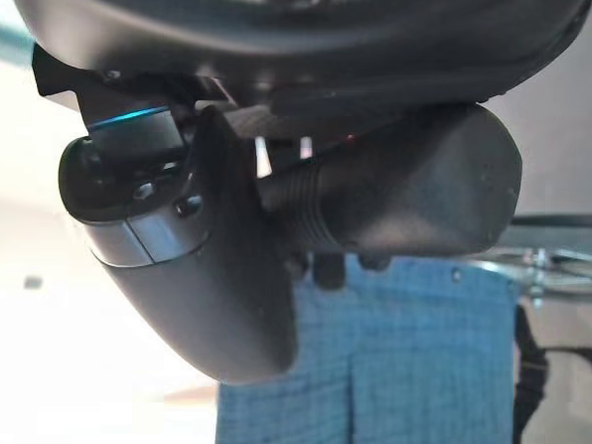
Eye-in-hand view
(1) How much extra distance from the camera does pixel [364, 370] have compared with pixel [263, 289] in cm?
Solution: 12.4 cm
